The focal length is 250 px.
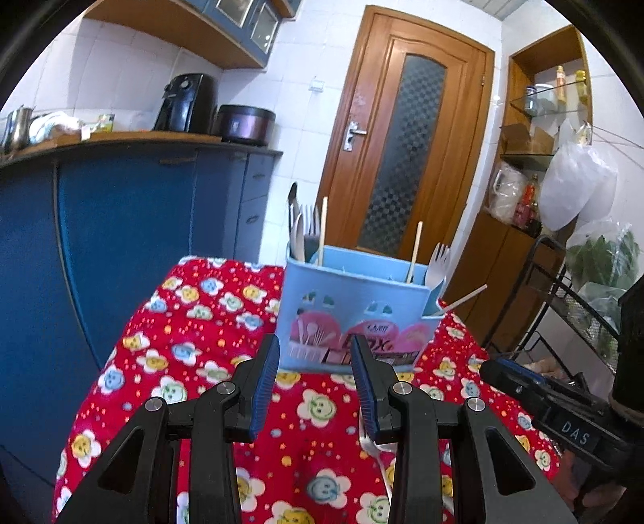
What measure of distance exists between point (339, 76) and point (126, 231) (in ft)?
4.399

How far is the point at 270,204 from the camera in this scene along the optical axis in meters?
1.467

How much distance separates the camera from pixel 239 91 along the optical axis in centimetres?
117.3

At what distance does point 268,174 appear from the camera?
1309mm

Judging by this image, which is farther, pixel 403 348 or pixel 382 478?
pixel 403 348

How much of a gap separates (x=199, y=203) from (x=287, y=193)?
76.2 cm

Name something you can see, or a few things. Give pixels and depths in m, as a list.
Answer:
- wooden door (407, 145): 1.206 m

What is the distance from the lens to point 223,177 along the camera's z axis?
0.845 metres

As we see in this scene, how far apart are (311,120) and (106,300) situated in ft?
4.327

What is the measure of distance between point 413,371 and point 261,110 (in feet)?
4.014

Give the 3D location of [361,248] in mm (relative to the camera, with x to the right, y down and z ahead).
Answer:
(271, -167, 1507)

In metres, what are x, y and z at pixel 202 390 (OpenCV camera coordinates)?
(-0.112, 0.112, 0.207)

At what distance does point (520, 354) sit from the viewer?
526 mm

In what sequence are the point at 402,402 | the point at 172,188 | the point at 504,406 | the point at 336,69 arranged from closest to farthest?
the point at 402,402 < the point at 504,406 < the point at 172,188 < the point at 336,69

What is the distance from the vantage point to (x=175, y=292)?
1.146 feet

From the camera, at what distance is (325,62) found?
1046 millimetres

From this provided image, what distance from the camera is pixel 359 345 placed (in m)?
0.106
